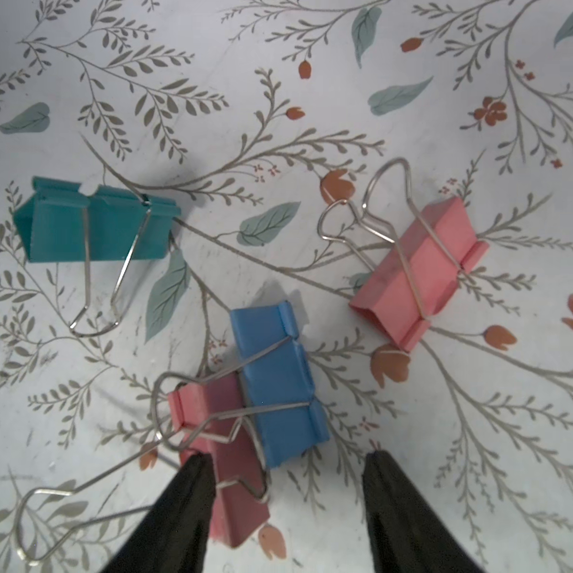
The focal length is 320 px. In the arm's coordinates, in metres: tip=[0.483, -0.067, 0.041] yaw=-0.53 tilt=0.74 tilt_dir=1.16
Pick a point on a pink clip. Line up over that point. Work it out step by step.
Pink clip: at (418, 270)
Going straight down, the gripper lands at: (289, 457)
Offset right in the image ≈ 0.049 m
Offset up in the image ≈ 0.059 m
Image right, in the arm's axes = (cos(yaw), sin(yaw)) = (cos(-0.53), sin(-0.53)) = (0.863, -0.506)
Image up, in the arm's axes = (-sin(yaw), cos(yaw)) = (0.506, 0.863)
Move = offset right × image right + offset up × image up = 0.049 × (0.863, -0.506) + 0.059 × (0.506, 0.863) = (0.072, 0.026) m
Target = tip + move = (0.483, -0.067) + (0.072, 0.026) = (0.555, -0.041) m
Length of the move = √(0.072² + 0.026²) = 0.077 m
Lined up to begin with (within 0.02 m)? 0.077 ≥ 0.02, so no
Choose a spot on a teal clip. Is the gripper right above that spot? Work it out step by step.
Teal clip: at (97, 228)
Going straight down, the gripper lands at: (289, 457)
Offset right in the image ≈ -0.068 m
Offset up in the image ≈ 0.074 m
Image right, in the arm's axes = (cos(yaw), sin(yaw)) = (cos(-0.53), sin(-0.53)) = (0.863, -0.506)
Image up, in the arm's axes = (-sin(yaw), cos(yaw)) = (0.506, 0.863)
Move = offset right × image right + offset up × image up = -0.068 × (0.863, -0.506) + 0.074 × (0.506, 0.863) = (-0.021, 0.098) m
Target = tip + move = (0.483, -0.067) + (-0.021, 0.098) = (0.462, 0.031) m
Length of the move = √((-0.021)² + 0.098²) = 0.100 m
Lined up (within 0.02 m)? 0.100 ≥ 0.02, so no
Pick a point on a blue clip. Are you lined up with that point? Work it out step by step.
Blue clip: at (273, 382)
Going straight down, the gripper lands at: (289, 457)
Offset right in the image ≈ -0.005 m
Offset up in the image ≈ 0.023 m
Image right, in the arm's axes = (cos(yaw), sin(yaw)) = (cos(-0.53), sin(-0.53)) = (0.863, -0.506)
Image up, in the arm's axes = (-sin(yaw), cos(yaw)) = (0.506, 0.863)
Move = offset right × image right + offset up × image up = -0.005 × (0.863, -0.506) + 0.023 × (0.506, 0.863) = (0.007, 0.022) m
Target = tip + move = (0.483, -0.067) + (0.007, 0.022) = (0.490, -0.045) m
Length of the move = √(0.007² + 0.022²) = 0.023 m
Lined up (within 0.02 m)? 0.023 ≥ 0.02, so no
